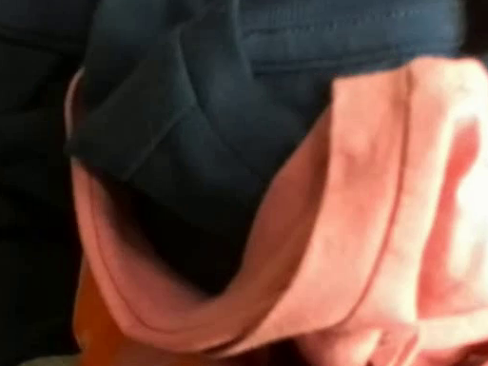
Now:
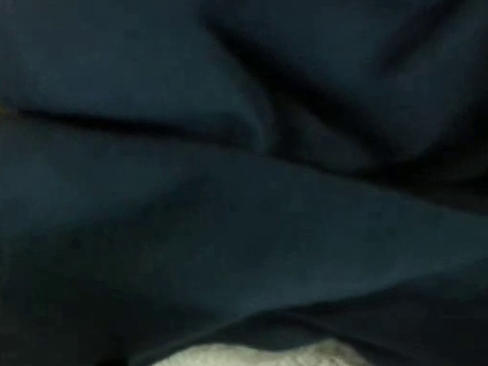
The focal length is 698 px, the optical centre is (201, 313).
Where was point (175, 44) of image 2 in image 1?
out of view
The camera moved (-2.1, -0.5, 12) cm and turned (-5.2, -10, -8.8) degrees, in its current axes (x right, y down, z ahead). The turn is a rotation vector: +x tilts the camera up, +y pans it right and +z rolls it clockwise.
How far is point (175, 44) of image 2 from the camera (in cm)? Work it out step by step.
Same point in image 1: out of view, so can't triangulate
Depth ≈ 14.0 cm
